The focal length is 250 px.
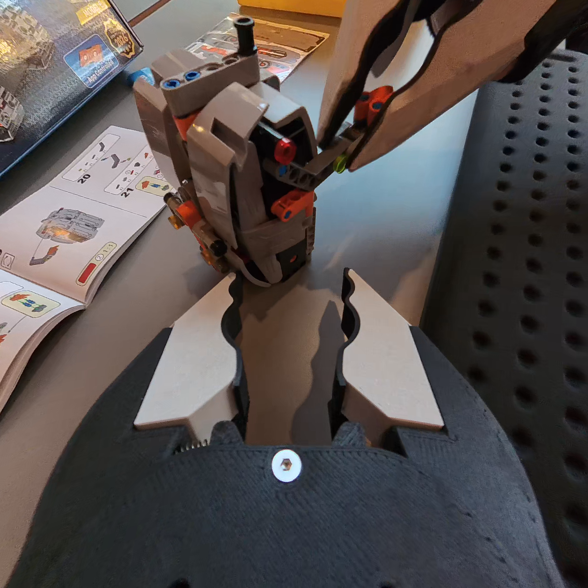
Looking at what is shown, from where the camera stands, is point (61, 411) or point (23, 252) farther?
point (23, 252)

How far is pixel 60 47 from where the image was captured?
23.6cm

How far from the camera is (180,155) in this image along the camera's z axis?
0.113 m

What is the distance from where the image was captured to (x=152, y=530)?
42mm

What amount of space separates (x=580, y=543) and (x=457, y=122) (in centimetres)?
32.2

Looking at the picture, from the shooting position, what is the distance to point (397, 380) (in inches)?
2.81

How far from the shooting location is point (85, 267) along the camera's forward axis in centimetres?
18.7

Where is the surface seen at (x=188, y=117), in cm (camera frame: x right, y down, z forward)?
(-3.8, -6.4, 8.9)

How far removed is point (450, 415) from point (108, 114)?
413 mm

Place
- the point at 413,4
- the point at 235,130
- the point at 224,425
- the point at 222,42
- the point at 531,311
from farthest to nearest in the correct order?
the point at 222,42 > the point at 531,311 > the point at 413,4 > the point at 235,130 > the point at 224,425

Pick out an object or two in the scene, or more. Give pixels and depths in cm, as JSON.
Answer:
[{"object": "dark printed box", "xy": [57, 63], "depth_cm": 23.6}, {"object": "black perforated panel", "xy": [525, 254], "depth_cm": 16.3}, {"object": "dark grey angled beam", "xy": [305, 173], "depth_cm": 10.5}, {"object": "grey table", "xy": [366, 222], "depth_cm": 20.6}, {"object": "open instruction booklet", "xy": [79, 222], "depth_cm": 20.9}]

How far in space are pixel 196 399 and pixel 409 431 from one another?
0.181 feet

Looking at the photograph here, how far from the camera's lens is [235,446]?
53 millimetres

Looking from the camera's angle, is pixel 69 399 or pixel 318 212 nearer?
pixel 69 399

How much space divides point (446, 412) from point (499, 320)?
0.118m

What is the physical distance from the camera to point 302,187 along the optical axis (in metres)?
0.110

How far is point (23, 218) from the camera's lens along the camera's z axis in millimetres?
213

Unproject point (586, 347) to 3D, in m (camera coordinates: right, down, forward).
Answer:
(0.163, 0.030, 0.137)
